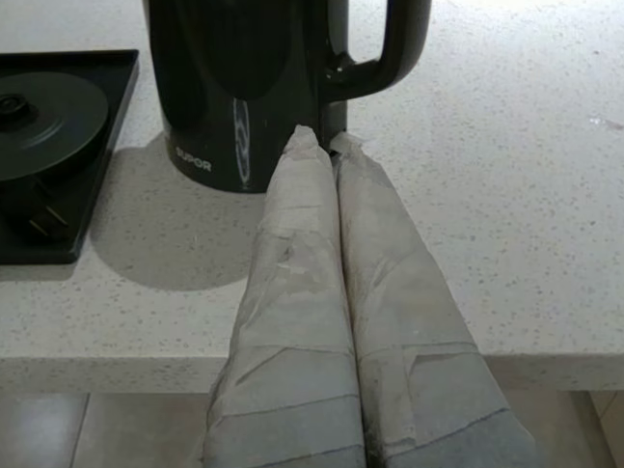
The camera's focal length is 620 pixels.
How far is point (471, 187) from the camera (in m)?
0.426
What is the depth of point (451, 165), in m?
0.443
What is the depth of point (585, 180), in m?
0.426
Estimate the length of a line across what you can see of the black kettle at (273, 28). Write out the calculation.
Real size ≈ 16.2 cm
Edge pixels: (149, 28), (426, 28)
Apparent size = 426 - 149 = 277 px
